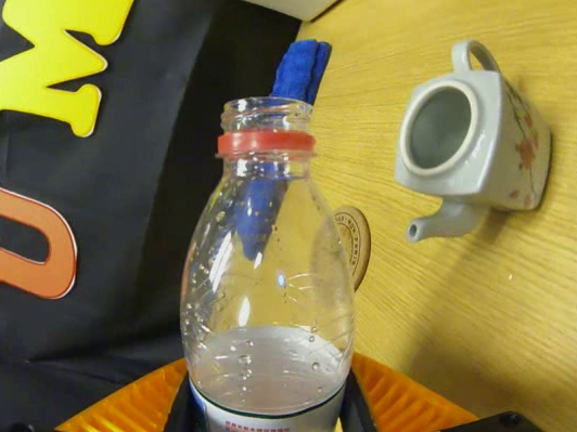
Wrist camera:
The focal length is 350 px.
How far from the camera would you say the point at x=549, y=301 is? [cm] 11.8 centimetres.
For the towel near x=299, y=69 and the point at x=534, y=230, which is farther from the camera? The towel near x=299, y=69.
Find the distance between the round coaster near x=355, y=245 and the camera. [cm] 28.4 centimetres.
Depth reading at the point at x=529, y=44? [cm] 14.6 centimetres.
